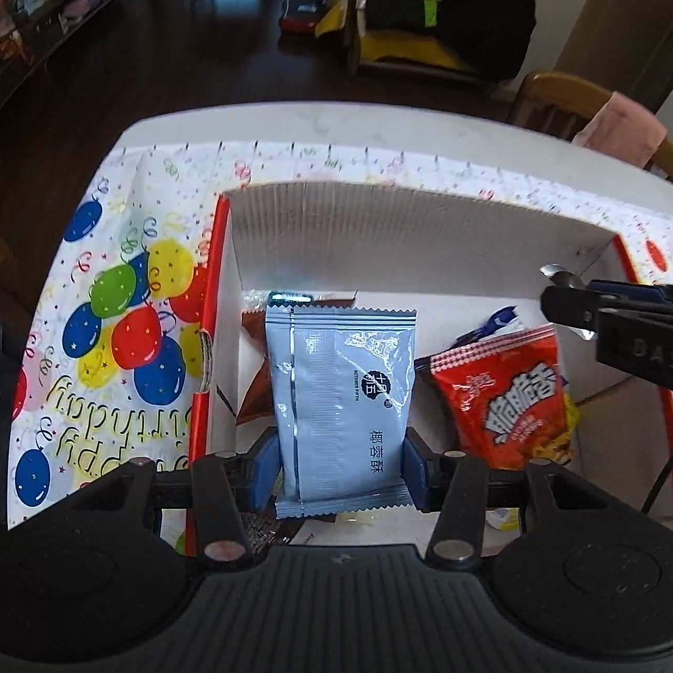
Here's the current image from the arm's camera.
The light blue packet sits, compared with the red chip bag at column 501, row 387, to the left in the photo.
versus the red chip bag at column 501, row 387, the light blue packet in camera depth: closer
